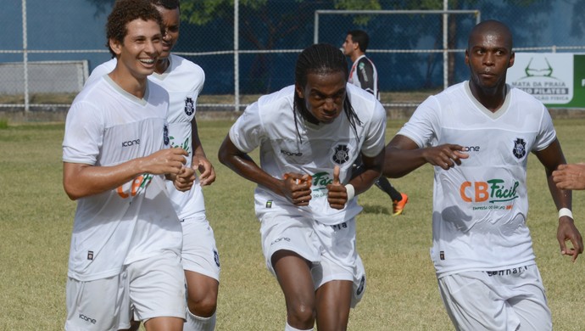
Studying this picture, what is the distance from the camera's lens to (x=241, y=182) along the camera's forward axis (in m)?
30.7

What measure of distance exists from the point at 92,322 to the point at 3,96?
43.6 meters

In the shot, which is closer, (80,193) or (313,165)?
(80,193)

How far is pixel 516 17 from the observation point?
200ft

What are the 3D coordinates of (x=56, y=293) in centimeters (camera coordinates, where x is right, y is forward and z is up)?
(-193, 1669, -104)

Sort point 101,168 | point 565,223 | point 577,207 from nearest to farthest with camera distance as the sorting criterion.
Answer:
1. point 101,168
2. point 565,223
3. point 577,207

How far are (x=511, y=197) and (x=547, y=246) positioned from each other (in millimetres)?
9715

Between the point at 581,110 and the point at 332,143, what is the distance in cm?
4020

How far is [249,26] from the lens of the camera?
200 feet

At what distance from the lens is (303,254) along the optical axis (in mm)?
11445

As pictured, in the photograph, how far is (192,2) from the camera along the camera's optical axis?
2303 inches

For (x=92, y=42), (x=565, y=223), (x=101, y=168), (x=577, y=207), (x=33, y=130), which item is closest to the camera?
(x=101, y=168)

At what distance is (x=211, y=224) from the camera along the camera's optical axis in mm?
23281

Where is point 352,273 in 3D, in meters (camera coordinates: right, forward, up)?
(0.34, 11.71, -0.62)

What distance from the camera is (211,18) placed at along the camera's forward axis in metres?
58.4

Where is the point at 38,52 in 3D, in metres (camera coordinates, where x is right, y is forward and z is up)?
(-6.22, 50.06, 2.77)

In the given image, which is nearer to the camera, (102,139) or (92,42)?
(102,139)

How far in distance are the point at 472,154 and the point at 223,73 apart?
47.8 m

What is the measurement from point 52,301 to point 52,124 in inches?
1339

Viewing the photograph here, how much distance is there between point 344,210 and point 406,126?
0.79 metres

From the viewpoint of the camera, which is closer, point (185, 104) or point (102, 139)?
point (102, 139)

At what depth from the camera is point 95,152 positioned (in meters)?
9.77

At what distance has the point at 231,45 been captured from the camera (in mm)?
60906
